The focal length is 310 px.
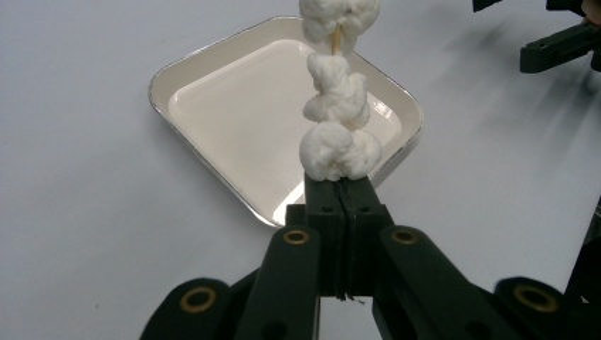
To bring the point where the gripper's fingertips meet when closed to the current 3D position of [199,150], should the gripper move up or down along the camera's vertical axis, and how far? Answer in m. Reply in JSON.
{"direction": "up", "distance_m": 0.020}

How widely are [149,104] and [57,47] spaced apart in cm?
8.9

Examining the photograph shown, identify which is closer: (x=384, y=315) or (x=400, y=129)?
(x=384, y=315)

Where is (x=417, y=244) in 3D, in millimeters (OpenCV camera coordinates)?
(26, 17, 68)

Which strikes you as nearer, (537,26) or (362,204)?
(362,204)

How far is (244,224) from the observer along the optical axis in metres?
0.18

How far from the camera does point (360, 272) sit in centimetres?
7.9

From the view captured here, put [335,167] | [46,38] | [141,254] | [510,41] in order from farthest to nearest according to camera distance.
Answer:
[510,41], [46,38], [141,254], [335,167]

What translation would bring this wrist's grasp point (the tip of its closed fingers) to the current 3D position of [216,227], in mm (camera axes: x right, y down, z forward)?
(-58, 25, 62)

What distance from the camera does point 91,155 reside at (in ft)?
0.61

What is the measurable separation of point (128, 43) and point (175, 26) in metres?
0.04

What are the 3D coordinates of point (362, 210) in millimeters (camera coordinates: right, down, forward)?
(16, 11, 81)

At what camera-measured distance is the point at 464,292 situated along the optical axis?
0.05 metres

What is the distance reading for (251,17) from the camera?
28.1 centimetres

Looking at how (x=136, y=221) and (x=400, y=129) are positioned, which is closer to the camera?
(x=136, y=221)

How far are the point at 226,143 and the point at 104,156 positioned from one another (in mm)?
73

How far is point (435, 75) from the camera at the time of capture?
0.921 ft

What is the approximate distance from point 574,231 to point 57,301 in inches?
12.45

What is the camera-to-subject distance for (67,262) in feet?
0.51

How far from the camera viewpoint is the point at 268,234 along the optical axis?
0.18 m

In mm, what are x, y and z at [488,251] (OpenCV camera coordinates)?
(120, 52, 196)

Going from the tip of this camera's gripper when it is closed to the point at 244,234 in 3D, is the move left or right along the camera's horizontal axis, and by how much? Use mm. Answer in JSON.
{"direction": "left", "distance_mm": 42}

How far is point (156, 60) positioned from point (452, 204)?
0.24 meters

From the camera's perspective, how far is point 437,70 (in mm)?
285

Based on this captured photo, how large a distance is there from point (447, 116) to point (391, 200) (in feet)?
0.33

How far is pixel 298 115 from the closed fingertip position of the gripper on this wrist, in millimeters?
123

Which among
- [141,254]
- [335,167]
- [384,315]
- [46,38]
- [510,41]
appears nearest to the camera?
[384,315]
